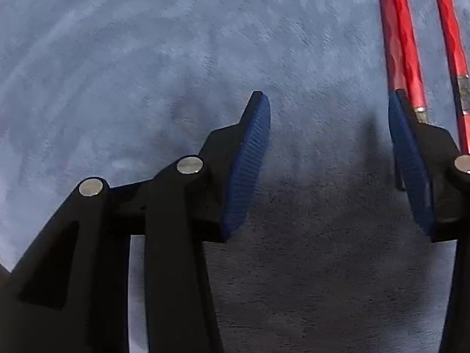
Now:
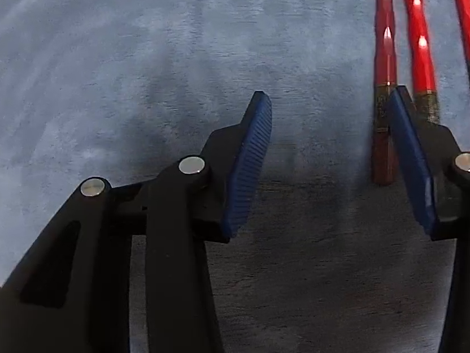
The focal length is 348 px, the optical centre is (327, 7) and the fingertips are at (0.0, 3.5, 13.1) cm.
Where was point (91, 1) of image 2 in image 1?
[117, 31]
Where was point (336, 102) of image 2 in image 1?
[335, 115]
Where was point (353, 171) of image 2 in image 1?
[350, 175]
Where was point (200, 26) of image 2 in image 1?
[215, 52]
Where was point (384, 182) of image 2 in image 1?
[379, 185]
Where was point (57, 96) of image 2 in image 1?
[89, 114]
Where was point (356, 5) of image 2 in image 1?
[350, 30]
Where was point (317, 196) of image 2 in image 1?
[318, 196]
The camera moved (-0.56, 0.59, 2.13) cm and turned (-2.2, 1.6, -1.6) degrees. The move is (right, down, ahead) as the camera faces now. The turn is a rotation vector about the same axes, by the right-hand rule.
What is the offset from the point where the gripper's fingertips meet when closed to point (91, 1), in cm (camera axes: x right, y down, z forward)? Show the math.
Same point in image 1: (117, 31)
Lens distortion: too large to triangulate
Depth by eye ≈ 13.3 cm
Right of the camera ≈ -10.8 cm
Down from the camera ≈ -0.3 cm
From the fingertips = (right, down, depth) − fingertips = (-10.8, -0.3, 13.3) − (0.0, 3.5, 13.1) = (-10.8, -3.8, 0.2) cm
Between the fingers? no
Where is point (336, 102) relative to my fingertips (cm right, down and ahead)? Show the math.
Same point in image 1: (335, 115)
Lens distortion: small
Without the rotation = (335, 115) rotated by (2.2, -1.6, 1.6) degrees = (322, 101)
Disparity in x = 322 − 336 = -14 px
Pixels from centre = 322 − 327 = -5 px
Depth = (focal length × move right − pixels from centre × move ahead) / disparity = (348 × (-0.56) − (-5) × 2.13) / (-14) = (-194.88 − (-10.65)) / (-14) = -184.23 / (-14) = 13.2 cm
Right of the camera = (x − centre x) × depth / focal length = (336 − 327) × 13.2 / 348 = 0.3 cm
Down from the camera = (y − centre y) × depth / focal length = (102 − 7) × 13.2 / 348 = 3.6 cm
From the fingertips = (right, down, depth) − fingertips = (0.3, 3.6, 13.2) − (0.0, 3.5, 13.1) = (0.3, 0.1, 0.1) cm
Between the fingers? yes
